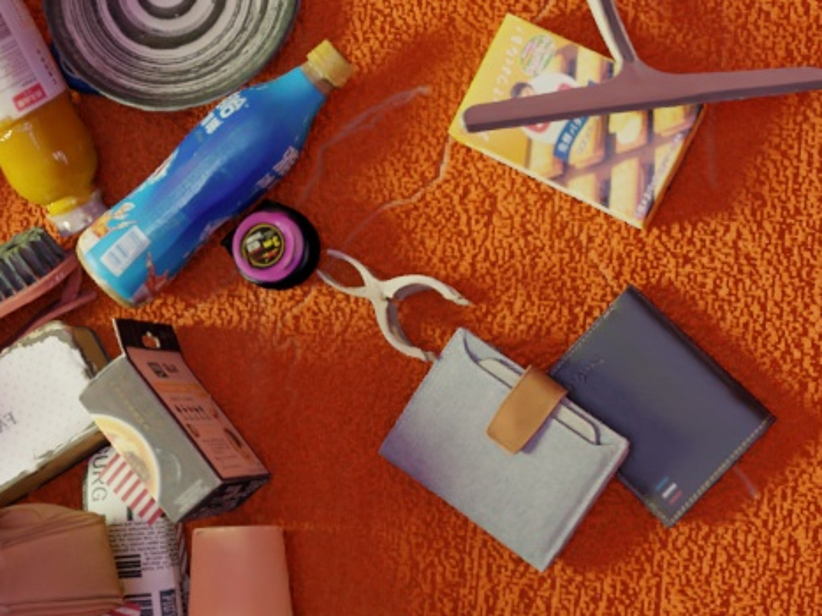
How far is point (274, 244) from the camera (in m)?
1.047
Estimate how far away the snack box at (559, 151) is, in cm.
102.6
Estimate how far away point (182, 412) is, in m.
1.010
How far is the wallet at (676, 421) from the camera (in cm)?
100.5
